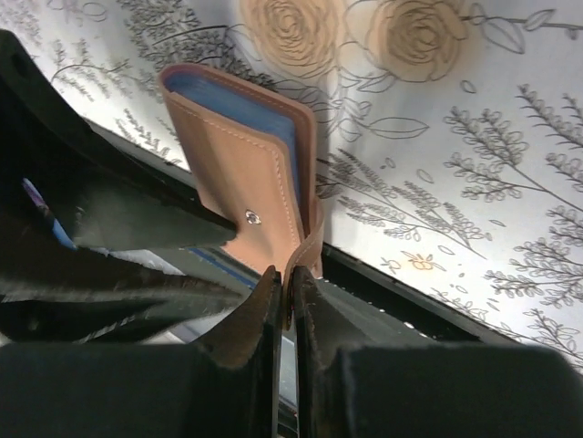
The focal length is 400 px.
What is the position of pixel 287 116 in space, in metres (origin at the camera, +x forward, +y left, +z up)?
(0.146, 0.002, 0.038)

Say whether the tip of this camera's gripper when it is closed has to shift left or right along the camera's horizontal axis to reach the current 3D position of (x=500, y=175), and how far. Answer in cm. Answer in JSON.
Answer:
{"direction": "right", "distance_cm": 6.6}

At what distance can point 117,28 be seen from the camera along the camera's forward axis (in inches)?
7.10

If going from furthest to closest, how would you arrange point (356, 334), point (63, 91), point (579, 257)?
point (63, 91) → point (579, 257) → point (356, 334)

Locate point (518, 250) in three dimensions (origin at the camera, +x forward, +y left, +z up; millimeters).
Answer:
(138, -80, -11)

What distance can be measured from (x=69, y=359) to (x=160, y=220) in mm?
148

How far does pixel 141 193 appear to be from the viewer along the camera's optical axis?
16.0 centimetres

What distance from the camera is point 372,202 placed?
0.164 m

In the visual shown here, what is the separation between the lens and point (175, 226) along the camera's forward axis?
18.0 cm

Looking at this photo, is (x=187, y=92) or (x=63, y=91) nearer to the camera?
(x=187, y=92)

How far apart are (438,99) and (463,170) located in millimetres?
26

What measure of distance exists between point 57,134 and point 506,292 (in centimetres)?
17.6

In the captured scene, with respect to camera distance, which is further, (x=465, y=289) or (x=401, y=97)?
(x=465, y=289)

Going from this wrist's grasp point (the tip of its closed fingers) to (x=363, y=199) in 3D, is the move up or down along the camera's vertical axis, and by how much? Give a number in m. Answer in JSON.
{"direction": "up", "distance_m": 0.028}

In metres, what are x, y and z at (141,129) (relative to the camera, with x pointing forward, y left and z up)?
(0.233, 0.089, 0.053)

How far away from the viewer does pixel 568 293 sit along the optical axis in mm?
139

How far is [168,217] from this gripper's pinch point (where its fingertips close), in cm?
6.2

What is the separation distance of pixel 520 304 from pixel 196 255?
0.751 ft

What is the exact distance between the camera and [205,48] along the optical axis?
0.158m

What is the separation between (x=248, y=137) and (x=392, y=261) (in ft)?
0.299

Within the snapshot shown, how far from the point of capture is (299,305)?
0.336ft

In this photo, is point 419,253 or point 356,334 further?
point 419,253

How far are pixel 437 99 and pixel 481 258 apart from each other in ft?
0.223

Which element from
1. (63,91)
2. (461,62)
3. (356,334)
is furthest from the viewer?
(63,91)

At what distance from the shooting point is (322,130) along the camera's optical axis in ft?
0.499

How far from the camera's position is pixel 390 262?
18.5cm

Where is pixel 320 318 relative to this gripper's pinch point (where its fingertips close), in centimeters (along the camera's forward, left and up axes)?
(-5.7, -0.8, -0.3)
